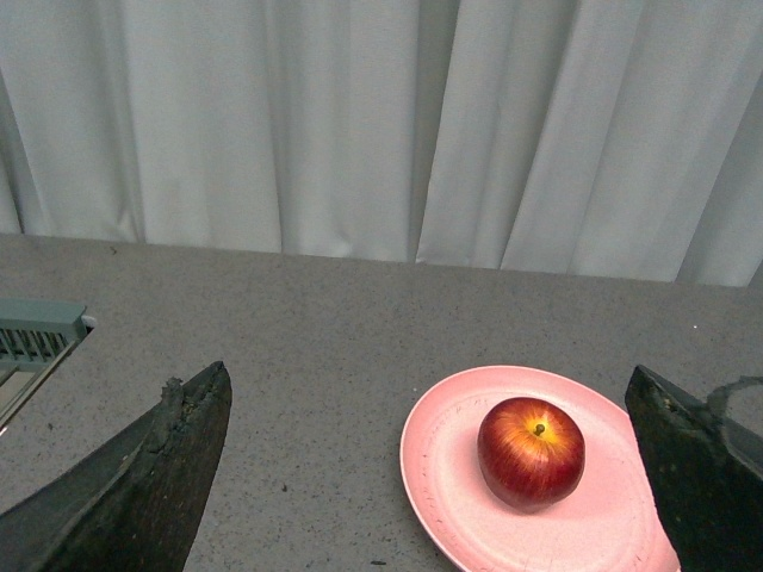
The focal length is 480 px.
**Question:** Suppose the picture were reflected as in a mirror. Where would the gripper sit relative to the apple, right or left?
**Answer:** Right.

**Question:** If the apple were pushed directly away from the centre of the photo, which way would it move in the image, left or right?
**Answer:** Right.

